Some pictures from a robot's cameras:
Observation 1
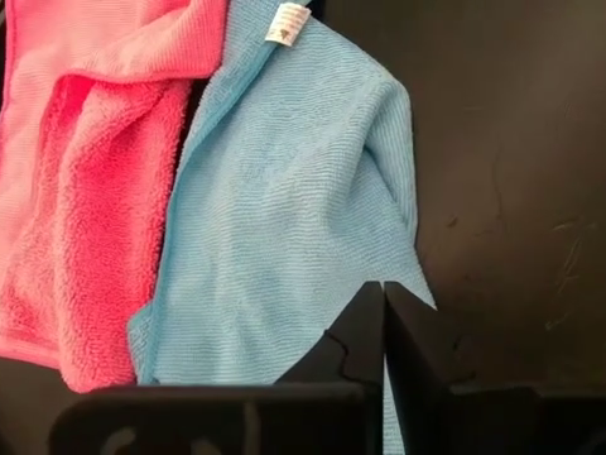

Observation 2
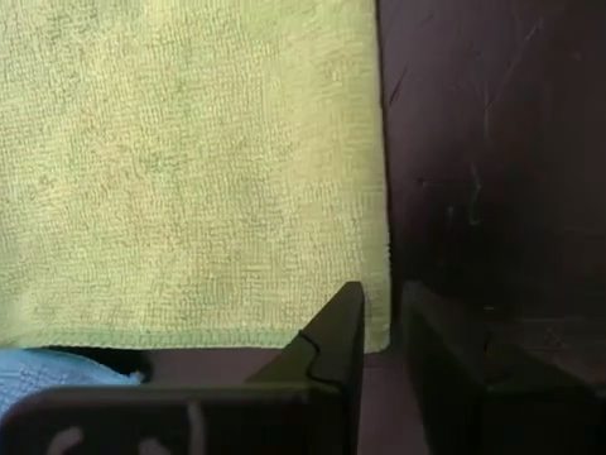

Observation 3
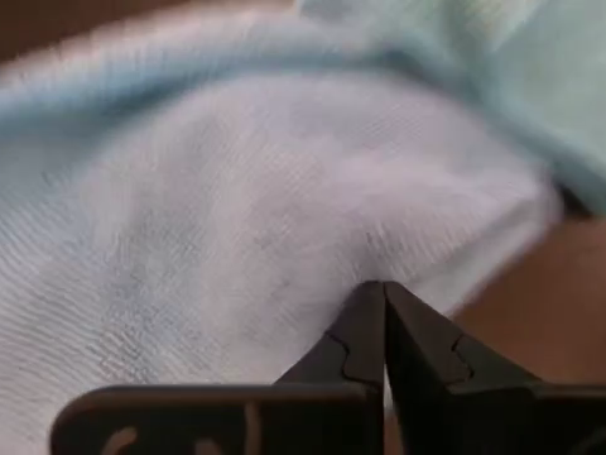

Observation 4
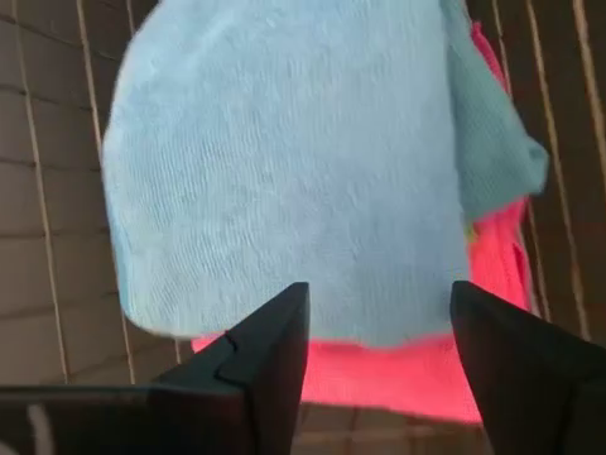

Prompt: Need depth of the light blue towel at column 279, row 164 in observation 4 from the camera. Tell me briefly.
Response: 141 mm.

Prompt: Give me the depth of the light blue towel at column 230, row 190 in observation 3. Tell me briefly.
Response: Looks like 116 mm.

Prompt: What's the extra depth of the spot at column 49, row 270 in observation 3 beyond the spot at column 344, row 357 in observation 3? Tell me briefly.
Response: 54 mm behind.

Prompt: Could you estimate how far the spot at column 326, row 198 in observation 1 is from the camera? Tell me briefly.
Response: Roughly 175 mm.

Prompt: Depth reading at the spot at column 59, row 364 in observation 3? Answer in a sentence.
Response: The spot at column 59, row 364 in observation 3 sits about 117 mm away.

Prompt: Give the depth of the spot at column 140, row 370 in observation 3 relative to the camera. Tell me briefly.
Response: Somewhere near 118 mm.

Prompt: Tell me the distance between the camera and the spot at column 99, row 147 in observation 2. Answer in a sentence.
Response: I'd estimate 140 mm.

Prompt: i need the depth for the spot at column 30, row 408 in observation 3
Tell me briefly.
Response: Depth: 114 mm.

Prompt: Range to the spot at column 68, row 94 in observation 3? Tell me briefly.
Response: Roughly 114 mm from the viewpoint.

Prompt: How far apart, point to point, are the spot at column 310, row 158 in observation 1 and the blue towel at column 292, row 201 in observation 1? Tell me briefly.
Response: approx 22 mm

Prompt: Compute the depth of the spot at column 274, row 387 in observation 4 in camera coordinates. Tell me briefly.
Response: Estimated at 72 mm.

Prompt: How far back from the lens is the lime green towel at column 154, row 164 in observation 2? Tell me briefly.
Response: Estimated at 134 mm.

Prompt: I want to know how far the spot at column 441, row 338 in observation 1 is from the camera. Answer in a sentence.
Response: It's 70 mm away.

